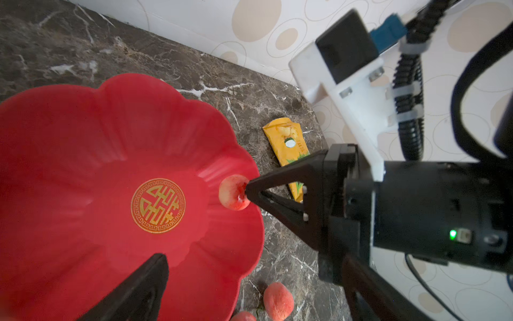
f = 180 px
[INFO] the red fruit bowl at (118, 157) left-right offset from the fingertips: 150 mm to the left
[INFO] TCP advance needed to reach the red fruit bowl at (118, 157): 116 mm
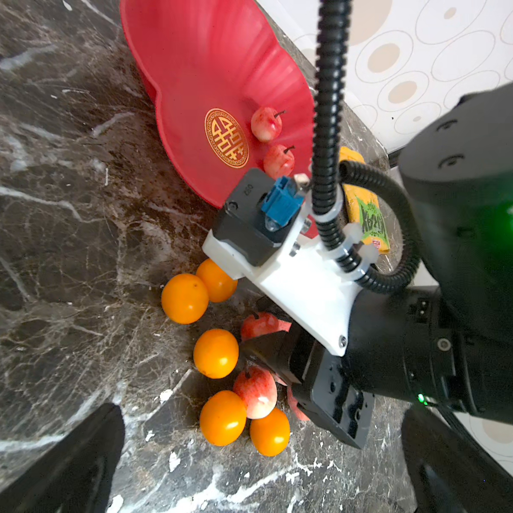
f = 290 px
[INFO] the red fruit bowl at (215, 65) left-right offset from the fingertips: 48 mm to the left
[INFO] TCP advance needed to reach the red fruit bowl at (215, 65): 294 mm
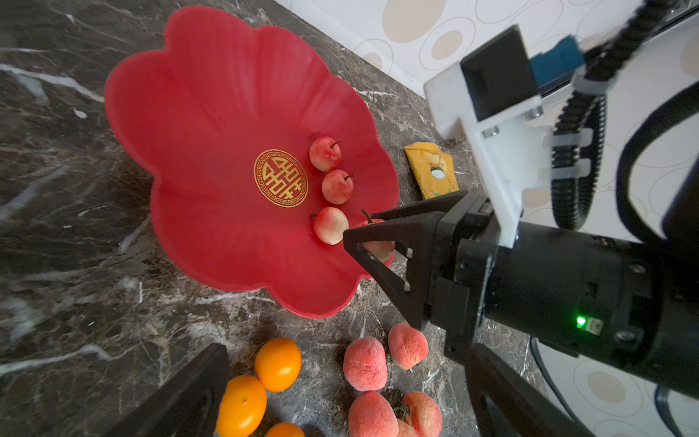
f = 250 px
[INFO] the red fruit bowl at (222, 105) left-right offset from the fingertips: 110 mm to the left
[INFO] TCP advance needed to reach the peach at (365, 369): 73 mm
